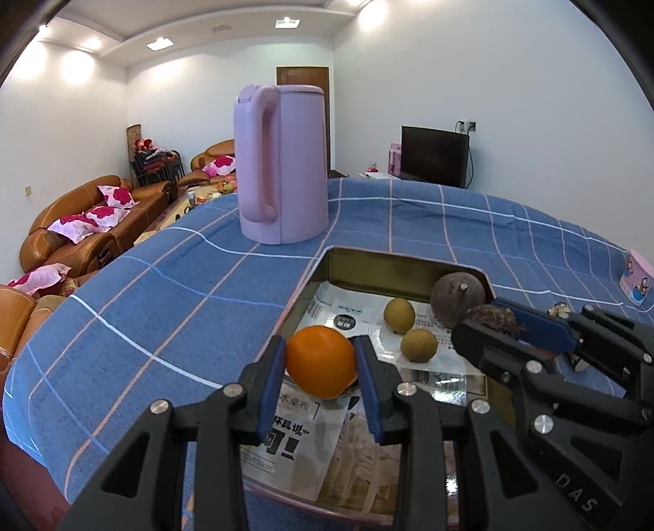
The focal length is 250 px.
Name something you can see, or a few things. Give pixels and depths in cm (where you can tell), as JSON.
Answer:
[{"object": "blue checked tablecloth", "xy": [164, 294], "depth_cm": 22.7}, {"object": "tall lilac kettle", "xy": [282, 163], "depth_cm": 27.8}, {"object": "small pink cup", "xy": [637, 278]}, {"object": "metal tray", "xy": [393, 268], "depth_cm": 22.1}, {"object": "round dark purple fruit", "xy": [458, 292], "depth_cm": 17.0}]

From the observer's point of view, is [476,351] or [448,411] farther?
[476,351]

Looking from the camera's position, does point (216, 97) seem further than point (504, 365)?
Yes

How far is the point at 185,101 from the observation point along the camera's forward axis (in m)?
2.81

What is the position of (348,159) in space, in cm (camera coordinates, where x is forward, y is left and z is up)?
(348.7, -43.1, 183.5)

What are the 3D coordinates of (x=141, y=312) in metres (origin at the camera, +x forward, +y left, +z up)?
(0.199, 0.175, -0.032)

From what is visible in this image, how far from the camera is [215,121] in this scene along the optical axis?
10.322 feet

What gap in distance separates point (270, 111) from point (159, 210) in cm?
279.9

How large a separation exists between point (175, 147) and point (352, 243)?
424.3 cm

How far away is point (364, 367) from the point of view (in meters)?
0.09

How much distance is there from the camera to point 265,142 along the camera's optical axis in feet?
0.83

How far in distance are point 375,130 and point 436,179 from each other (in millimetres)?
1397

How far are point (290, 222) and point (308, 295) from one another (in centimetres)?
15.8

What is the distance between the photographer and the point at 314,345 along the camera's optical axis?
0.375 feet

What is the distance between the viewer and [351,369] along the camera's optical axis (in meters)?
0.11

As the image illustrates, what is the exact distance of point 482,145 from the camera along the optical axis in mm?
1210

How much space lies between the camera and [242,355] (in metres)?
0.18

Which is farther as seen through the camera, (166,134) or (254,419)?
(166,134)
